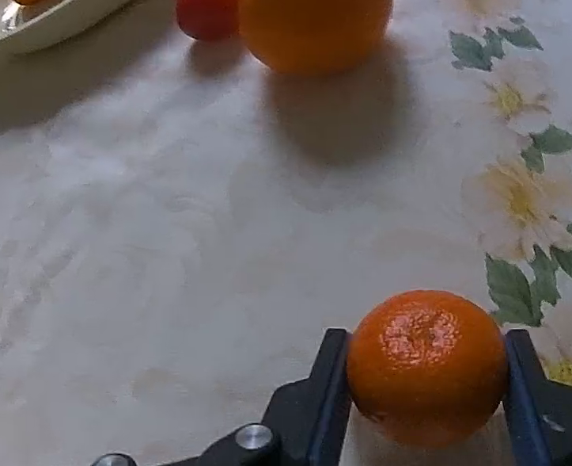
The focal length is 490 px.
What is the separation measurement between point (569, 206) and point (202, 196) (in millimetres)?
126

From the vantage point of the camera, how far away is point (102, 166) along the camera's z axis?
200mm

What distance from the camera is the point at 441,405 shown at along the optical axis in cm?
9.2

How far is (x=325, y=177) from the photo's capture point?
6.46 inches

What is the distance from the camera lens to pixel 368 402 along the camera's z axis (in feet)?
0.33

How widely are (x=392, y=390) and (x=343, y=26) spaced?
12.0cm

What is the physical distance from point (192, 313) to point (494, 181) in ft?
0.35

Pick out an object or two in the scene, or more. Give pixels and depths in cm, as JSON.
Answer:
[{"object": "mandarin", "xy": [426, 371], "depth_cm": 9.3}, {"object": "cherry tomato", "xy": [208, 6], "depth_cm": 19.7}, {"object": "bowl", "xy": [96, 2], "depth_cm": 22.7}]

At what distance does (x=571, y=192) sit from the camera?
0.13m

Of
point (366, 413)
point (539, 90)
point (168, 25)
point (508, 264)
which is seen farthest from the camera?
point (168, 25)

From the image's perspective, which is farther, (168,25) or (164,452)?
(168,25)

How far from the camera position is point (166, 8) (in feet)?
0.79

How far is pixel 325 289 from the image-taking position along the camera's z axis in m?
0.15

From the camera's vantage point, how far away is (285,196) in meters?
0.17

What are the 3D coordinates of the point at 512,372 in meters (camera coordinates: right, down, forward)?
(0.047, 0.031, 0.094)

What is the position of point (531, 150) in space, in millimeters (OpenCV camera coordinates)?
(80, -28, 144)

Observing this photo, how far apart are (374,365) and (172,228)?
3.95 inches

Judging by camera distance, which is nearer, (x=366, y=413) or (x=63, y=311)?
(x=366, y=413)
